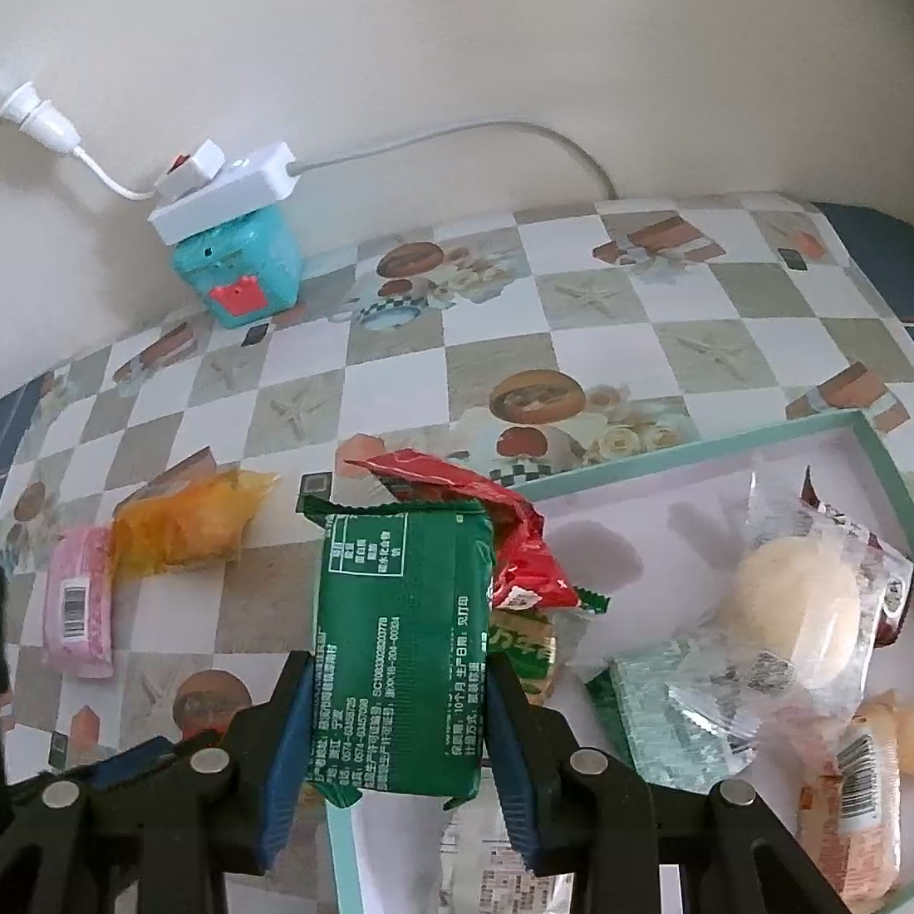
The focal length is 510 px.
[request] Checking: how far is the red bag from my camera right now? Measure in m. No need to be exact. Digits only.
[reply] 0.16
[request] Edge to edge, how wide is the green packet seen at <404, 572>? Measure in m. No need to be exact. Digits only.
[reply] 0.04
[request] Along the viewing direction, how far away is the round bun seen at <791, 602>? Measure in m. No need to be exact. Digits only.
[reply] 0.13
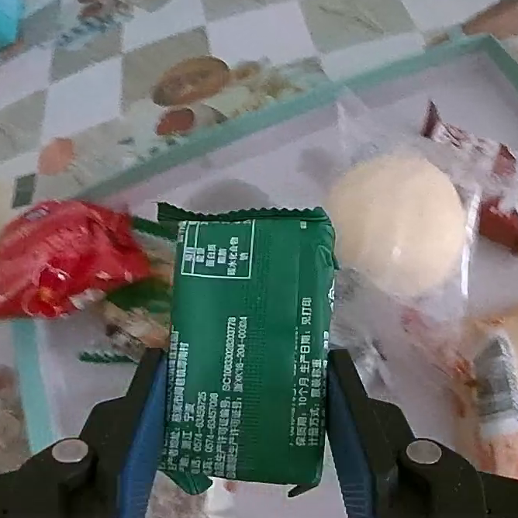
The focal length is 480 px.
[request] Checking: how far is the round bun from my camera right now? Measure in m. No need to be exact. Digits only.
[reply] 0.16
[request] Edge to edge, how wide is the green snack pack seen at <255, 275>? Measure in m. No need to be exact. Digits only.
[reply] 0.04
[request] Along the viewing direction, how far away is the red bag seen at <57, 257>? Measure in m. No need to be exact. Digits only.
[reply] 0.21
